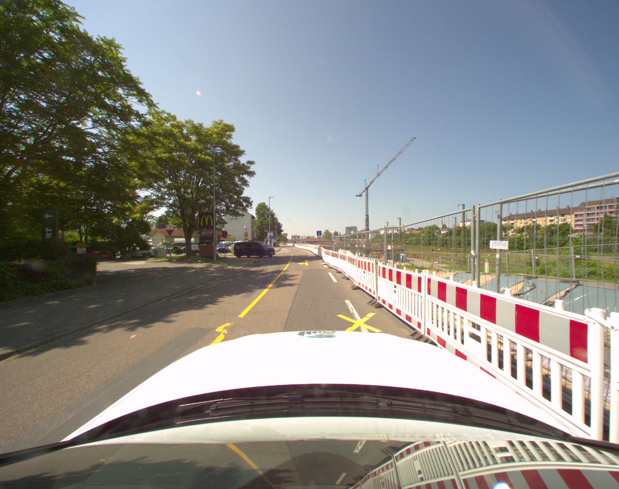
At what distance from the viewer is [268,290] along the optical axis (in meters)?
7.74

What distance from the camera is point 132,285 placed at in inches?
362

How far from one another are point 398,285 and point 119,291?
8.94m

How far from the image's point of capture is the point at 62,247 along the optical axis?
8.20 metres

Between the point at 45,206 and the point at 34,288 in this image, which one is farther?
the point at 45,206

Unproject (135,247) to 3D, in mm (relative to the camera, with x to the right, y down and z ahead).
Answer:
(-19692, 477, 25615)

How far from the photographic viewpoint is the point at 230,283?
10011mm

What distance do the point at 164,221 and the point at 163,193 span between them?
2.92 metres

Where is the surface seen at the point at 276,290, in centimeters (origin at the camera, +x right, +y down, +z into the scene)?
(-127, 158, 780)

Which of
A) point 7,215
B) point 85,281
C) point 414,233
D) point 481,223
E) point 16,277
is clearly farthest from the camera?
point 7,215

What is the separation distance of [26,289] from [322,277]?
9517 mm

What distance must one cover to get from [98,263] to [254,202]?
684 inches

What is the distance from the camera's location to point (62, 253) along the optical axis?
8.16 meters

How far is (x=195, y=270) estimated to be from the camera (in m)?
14.4

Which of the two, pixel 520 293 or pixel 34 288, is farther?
pixel 520 293

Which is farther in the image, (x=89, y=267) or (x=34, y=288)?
(x=89, y=267)

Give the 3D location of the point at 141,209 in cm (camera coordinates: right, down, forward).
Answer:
(-1488, -286, 1998)

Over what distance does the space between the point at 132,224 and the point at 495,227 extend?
30.7 metres

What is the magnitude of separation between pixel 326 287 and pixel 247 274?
20.4 feet

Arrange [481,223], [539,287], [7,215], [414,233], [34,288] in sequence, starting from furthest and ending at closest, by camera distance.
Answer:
[539,287] → [7,215] → [34,288] → [414,233] → [481,223]

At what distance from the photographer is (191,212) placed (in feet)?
77.5

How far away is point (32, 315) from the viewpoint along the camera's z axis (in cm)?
528

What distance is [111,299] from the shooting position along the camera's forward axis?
6.86 m
